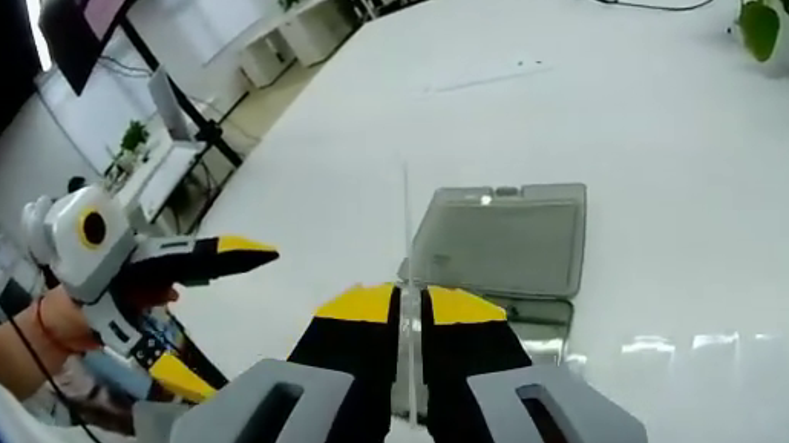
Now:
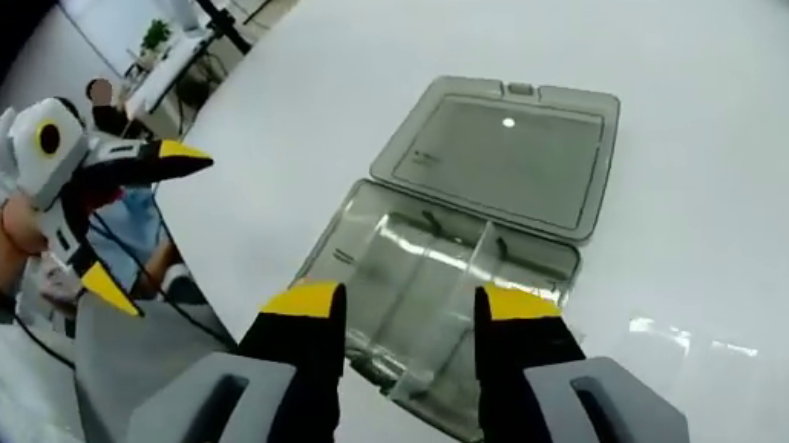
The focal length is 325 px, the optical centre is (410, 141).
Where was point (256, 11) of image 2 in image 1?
[229, 112]
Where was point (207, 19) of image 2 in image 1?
[196, 129]
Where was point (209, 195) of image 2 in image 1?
[231, 302]
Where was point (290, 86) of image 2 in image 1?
[295, 199]
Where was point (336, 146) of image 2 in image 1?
[354, 253]
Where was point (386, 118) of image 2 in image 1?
[395, 226]
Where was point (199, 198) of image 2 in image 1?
[221, 305]
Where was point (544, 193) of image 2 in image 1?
[537, 268]
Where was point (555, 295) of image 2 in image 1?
[559, 340]
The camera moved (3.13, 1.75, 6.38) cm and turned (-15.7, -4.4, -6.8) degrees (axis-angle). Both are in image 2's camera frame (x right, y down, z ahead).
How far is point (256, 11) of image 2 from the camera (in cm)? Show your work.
In image 1: (229, 112)
Lens distortion: too large to triangulate
Depth by eye ~ 440.0 cm
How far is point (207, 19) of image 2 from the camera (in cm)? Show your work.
In image 1: (196, 129)
Lens distortion: too large to triangulate
Depth by eye ~ 77.7 cm
